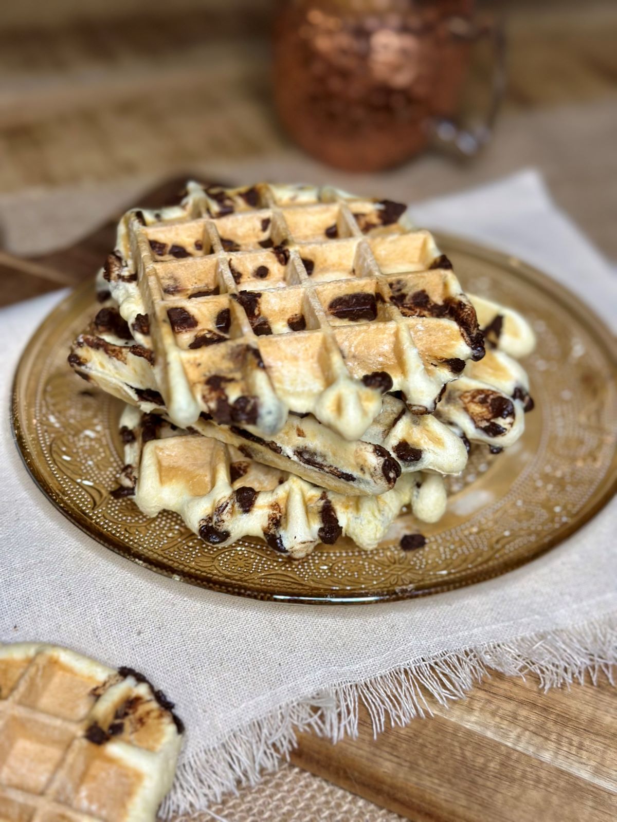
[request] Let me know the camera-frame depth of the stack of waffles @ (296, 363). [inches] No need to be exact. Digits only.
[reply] 15
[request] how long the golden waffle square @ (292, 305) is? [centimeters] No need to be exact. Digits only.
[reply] 12
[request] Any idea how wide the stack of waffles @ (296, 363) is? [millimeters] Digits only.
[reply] 134
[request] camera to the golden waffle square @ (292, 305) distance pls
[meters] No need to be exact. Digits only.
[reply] 0.40
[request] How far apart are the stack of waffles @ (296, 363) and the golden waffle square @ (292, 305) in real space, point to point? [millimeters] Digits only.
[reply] 29
